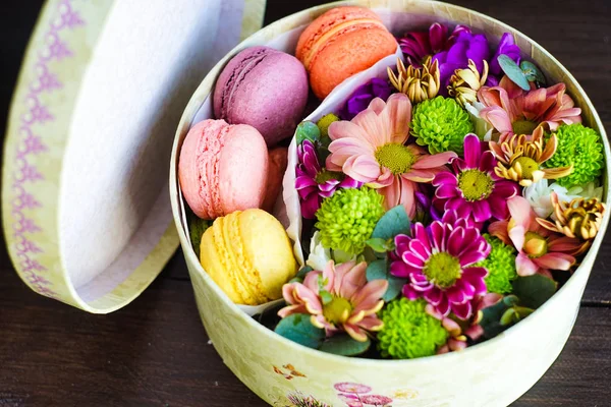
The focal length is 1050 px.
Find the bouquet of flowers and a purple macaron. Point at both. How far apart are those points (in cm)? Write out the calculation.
Bouquet of flowers: at (440, 200), depth ~ 47.0 cm
Purple macaron: at (263, 93), depth ~ 51.6 cm
Offset across the image ~ 9.7 cm
Depth offset = 51.6 - 47.0 = 4.6 cm
Total distance = sqrt(offset across the image**2 + depth offset**2) = sqrt(9.7**2 + 4.6**2) = 10.7 cm
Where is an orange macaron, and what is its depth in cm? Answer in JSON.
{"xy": [342, 46], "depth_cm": 52.5}
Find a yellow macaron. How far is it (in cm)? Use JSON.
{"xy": [248, 256], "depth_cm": 46.6}
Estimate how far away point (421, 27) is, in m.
0.553
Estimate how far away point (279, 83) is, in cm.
52.0
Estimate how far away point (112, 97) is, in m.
0.470
